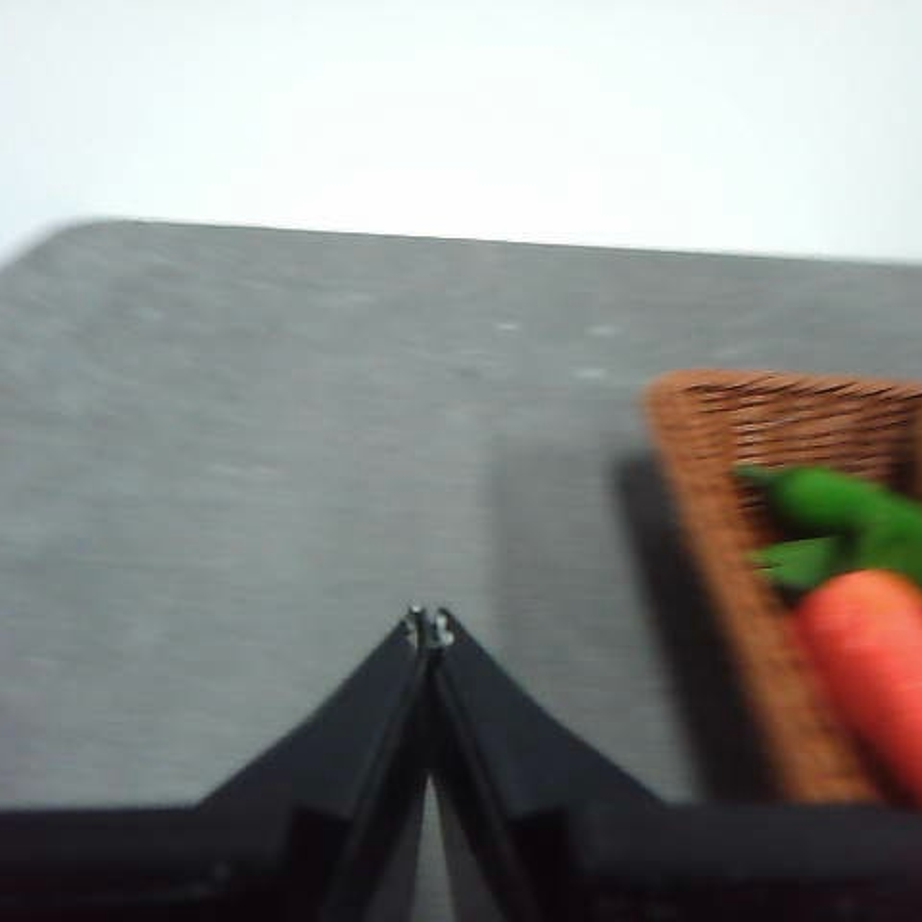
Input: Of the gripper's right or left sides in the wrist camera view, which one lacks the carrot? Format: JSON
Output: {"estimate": "left"}
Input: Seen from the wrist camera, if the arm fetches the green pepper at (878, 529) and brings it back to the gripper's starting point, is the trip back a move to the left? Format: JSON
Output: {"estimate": "yes"}
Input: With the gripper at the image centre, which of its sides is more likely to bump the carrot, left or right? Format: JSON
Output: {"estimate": "right"}
